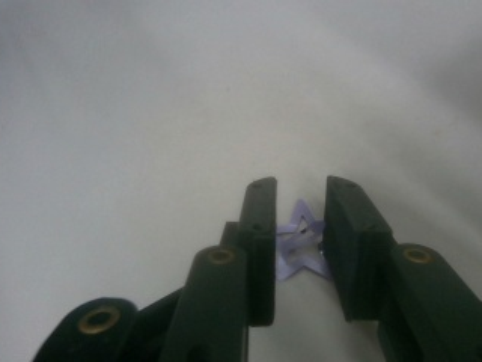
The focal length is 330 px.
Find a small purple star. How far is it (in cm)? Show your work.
Location: (292, 266)
Opposite edges: (298, 201), (302, 269)
Size in pixels = sqrt((302 - 298)**2 + (269 - 201)**2) = 68 px
Real size ~ 2.5 cm
Depth = focal length * real size / size in pixels = 330 * 2.5 / 68 = 12.1 cm
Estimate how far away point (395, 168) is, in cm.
12.2
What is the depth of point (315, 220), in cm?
12.1
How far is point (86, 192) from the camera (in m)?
0.152
